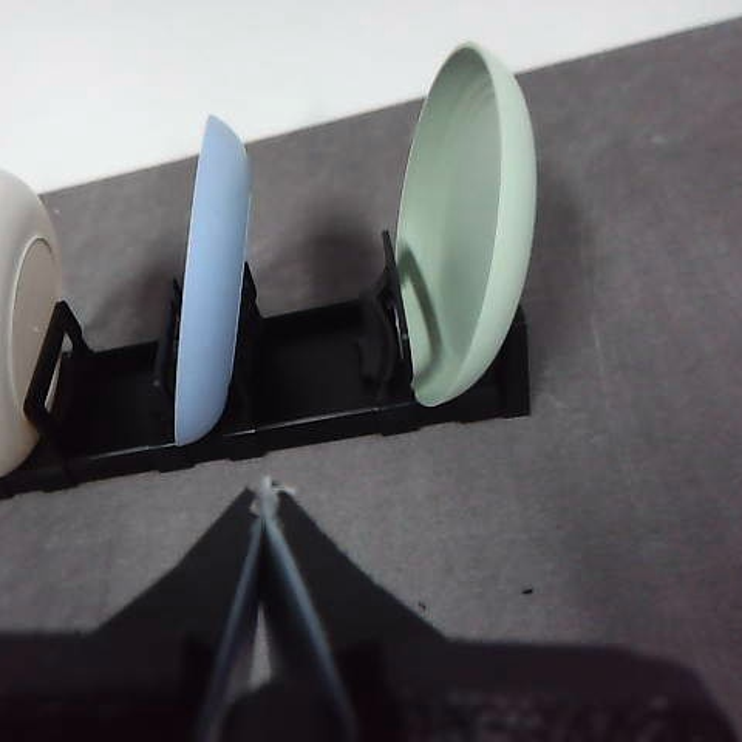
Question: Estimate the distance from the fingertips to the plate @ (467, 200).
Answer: roughly 12.9 inches

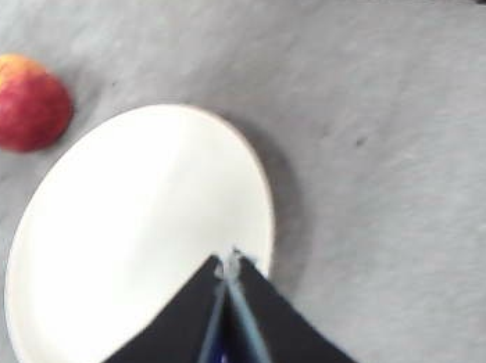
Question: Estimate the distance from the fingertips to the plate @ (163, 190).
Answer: roughly 12.1 inches

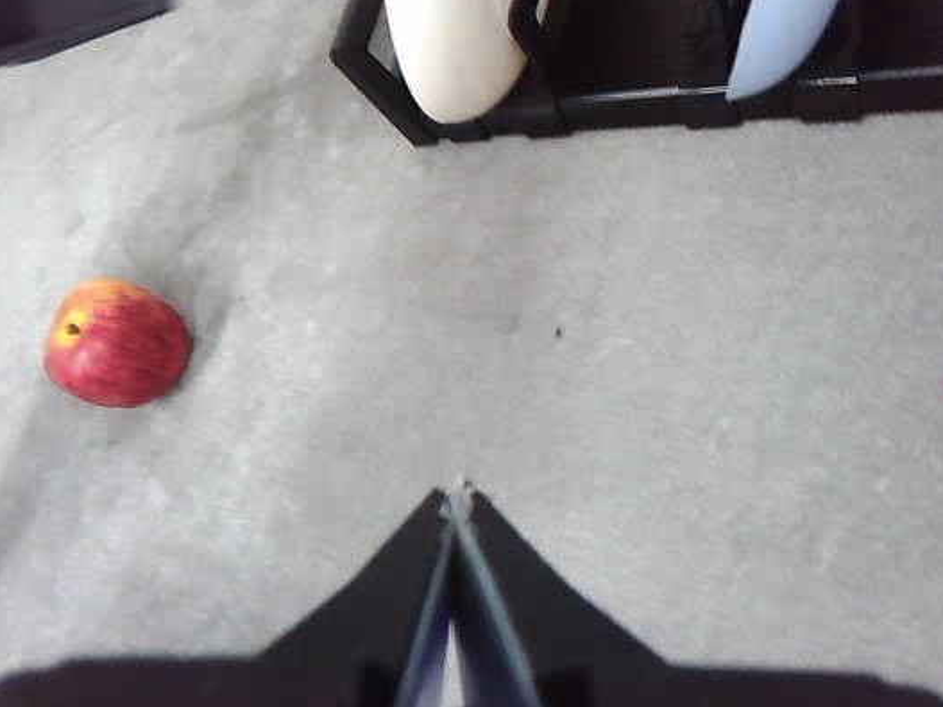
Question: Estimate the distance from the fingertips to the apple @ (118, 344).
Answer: roughly 14.5 inches

